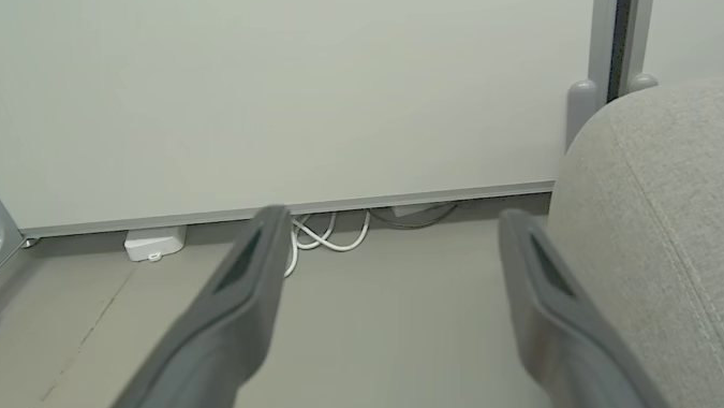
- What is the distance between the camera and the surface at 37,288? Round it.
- 36 inches
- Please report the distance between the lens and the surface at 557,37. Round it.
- 26 inches
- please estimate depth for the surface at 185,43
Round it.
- 28 inches
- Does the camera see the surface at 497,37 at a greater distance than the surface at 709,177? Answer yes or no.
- Yes
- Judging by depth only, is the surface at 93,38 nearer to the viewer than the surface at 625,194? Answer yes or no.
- No
